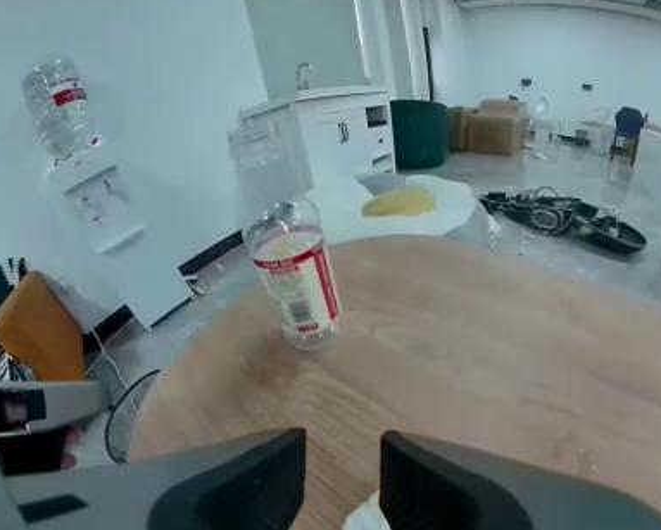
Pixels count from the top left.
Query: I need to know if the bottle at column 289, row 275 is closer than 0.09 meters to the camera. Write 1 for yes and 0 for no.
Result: 0
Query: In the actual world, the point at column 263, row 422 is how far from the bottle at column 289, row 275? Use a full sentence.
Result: A string stretched from the point at column 263, row 422 to the bottle at column 289, row 275 would measure 0.124 meters.
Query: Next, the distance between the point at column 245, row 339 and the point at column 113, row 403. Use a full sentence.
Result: A straight line from the point at column 245, row 339 to the point at column 113, row 403 would be 0.999 meters long.
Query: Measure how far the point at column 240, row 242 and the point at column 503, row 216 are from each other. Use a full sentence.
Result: The 3D distance between the point at column 240, row 242 and the point at column 503, row 216 comes to 1.647 meters.
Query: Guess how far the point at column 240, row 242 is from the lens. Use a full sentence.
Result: Relative to the camera, the point at column 240, row 242 sits at a depth of 1.719 meters.
